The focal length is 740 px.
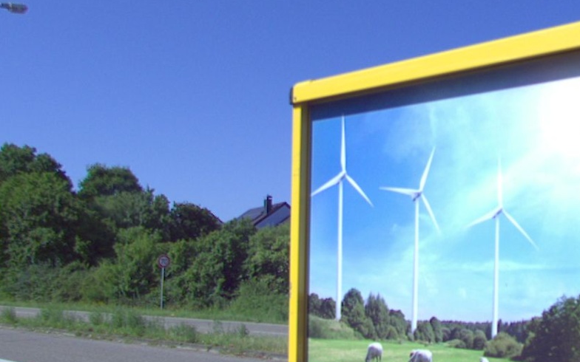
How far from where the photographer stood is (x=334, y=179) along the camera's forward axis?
3132 mm

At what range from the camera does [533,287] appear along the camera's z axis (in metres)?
2.33

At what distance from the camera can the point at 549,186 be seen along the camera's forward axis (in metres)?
2.30

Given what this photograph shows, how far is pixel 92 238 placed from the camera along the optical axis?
61479mm

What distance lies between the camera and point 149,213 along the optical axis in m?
68.7

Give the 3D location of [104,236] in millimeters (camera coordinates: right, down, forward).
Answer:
(-14907, 4573, 62929)

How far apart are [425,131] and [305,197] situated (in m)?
0.70

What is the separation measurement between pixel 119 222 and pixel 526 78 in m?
67.7

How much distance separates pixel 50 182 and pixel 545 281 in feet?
198

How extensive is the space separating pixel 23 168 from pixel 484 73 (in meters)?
64.4

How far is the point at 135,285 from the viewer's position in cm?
4433

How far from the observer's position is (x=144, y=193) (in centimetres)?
7044

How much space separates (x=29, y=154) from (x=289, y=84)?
64.4 metres

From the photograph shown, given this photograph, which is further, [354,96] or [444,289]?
[354,96]

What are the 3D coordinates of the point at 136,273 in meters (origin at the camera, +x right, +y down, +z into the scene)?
(-8.86, 5.40, 44.65)

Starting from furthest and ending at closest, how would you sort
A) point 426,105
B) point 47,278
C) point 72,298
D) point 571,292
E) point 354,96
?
point 47,278 → point 72,298 → point 354,96 → point 426,105 → point 571,292

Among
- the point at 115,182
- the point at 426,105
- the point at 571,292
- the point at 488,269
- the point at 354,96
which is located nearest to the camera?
the point at 571,292

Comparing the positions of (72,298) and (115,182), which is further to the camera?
(115,182)

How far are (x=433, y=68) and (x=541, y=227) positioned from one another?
2.29ft

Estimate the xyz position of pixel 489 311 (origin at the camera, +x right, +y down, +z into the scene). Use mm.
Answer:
(685, 432, 2440)

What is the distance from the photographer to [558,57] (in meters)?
2.30

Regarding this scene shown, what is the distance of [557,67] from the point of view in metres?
2.29
